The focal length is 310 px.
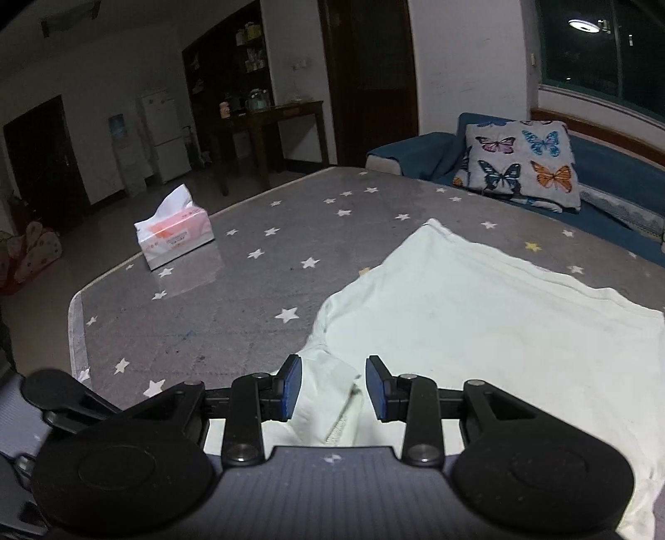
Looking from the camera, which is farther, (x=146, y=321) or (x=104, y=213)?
(x=104, y=213)

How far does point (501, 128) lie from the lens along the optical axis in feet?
4.346

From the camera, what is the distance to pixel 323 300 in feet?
1.102

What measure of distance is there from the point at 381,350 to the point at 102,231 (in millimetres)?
3789

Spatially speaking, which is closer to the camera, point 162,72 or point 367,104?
point 367,104

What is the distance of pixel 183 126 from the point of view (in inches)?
155.90

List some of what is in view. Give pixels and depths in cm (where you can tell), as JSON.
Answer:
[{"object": "shirt", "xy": [478, 312], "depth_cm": 28.9}, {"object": "blue sofa", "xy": [603, 166]}, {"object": "butterfly pillow", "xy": [524, 162], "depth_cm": 122.3}, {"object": "cover", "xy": [208, 324], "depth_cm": 32.3}, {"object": "dark wooden table", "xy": [270, 121], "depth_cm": 222.7}, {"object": "tissue box", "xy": [175, 237], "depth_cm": 44.4}]

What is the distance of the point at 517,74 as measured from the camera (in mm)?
1277

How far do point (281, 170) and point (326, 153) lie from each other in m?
0.819

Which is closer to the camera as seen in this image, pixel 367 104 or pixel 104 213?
pixel 367 104

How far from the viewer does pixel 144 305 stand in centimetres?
36.7

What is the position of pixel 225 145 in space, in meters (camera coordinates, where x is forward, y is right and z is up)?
(4.050, -1.577, 2.112)

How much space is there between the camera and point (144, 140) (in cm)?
369.2

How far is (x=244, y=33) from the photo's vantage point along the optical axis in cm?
254.6

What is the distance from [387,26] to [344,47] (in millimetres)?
441

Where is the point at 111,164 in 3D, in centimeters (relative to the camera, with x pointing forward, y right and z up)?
(357.0, -338.1, 188.6)

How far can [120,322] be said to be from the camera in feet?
1.123

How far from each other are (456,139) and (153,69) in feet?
15.369
